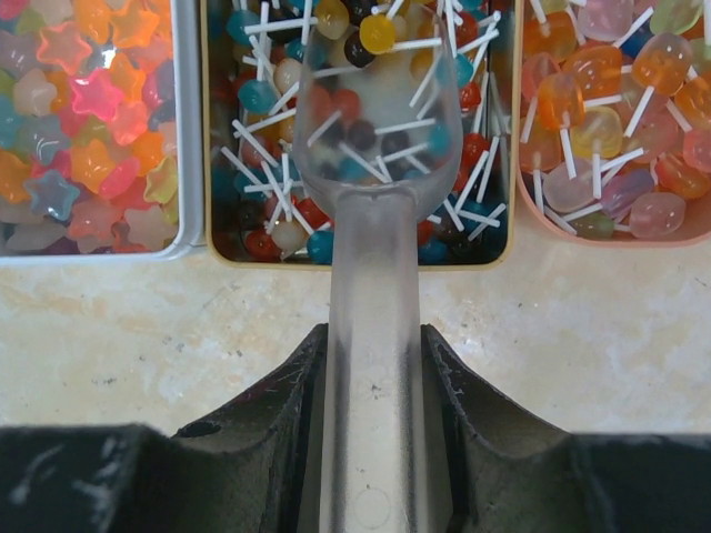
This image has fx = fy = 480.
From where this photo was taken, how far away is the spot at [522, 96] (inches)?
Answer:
7.2 in, roughly.
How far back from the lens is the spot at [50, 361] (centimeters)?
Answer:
Roughly 24.0 cm from the viewpoint.
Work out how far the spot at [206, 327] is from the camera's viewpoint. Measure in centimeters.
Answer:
Estimated at 23.5 cm.
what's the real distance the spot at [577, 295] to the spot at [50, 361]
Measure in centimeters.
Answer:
Straight line: 25.7 cm.
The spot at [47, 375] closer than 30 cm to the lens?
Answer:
Yes
